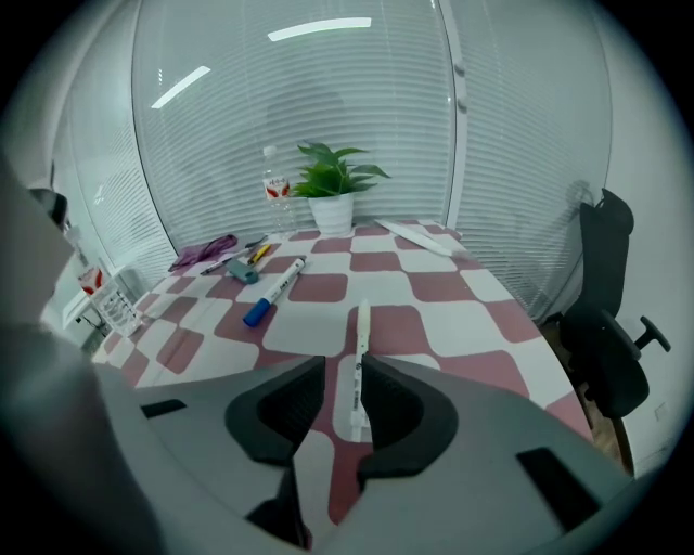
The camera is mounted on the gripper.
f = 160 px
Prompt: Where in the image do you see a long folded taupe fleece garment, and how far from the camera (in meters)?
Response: I can't answer that: there isn't a long folded taupe fleece garment in the photo.

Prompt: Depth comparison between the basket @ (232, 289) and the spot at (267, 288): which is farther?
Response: I can't find the basket in this picture.

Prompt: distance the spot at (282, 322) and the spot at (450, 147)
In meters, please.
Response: The distance is about 0.573 m.

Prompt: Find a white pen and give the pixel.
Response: (362, 326)

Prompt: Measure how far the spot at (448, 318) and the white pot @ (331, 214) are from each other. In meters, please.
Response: Roughly 0.293 m in a straight line.

